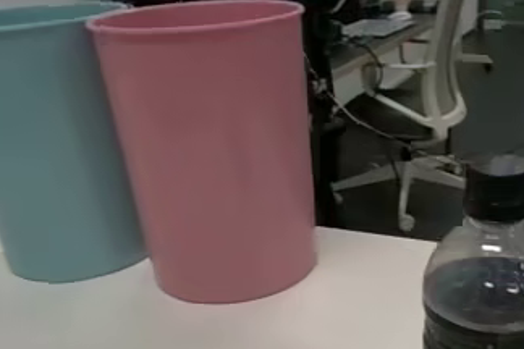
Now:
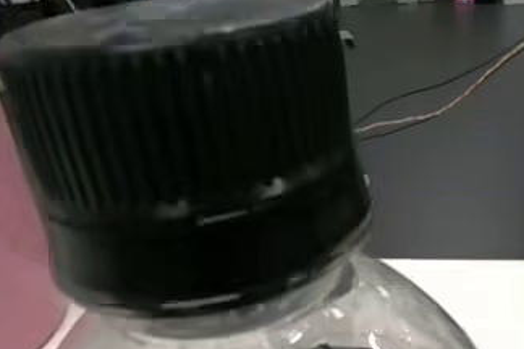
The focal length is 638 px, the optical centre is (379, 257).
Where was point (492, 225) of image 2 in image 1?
out of view
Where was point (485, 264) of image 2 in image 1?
out of view
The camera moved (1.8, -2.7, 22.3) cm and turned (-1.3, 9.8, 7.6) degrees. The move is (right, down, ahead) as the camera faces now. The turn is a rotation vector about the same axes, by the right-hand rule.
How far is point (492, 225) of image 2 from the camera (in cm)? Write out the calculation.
In image 1: out of view, so can't triangulate
Depth by eye: about 220.3 cm
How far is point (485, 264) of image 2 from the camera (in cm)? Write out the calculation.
In image 1: out of view, so can't triangulate
Depth by eye: about 36.8 cm
